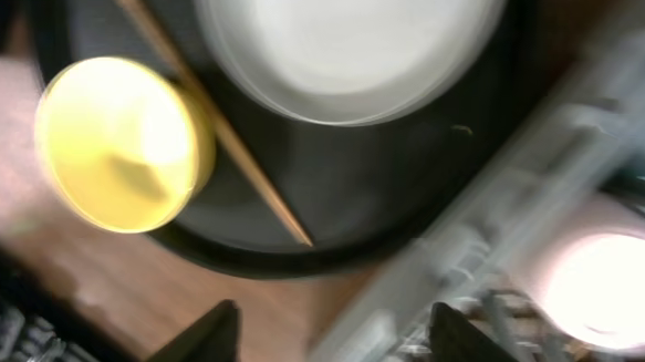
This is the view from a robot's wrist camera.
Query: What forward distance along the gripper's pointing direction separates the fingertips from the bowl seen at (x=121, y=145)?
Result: Along the gripper's pointing direction, the bowl seen at (x=121, y=145) lies ahead of the fingertips by 21.2 cm.
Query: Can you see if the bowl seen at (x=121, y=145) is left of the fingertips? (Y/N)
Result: Y.
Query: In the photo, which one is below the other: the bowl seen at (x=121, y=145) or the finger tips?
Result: In the photo, the finger tips are below the bowl seen at (x=121, y=145).
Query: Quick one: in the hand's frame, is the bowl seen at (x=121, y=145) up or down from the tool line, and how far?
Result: The TCP, moving up or down in gripper coordinates to center on the bowl seen at (x=121, y=145), needs to go 2.0 cm down.
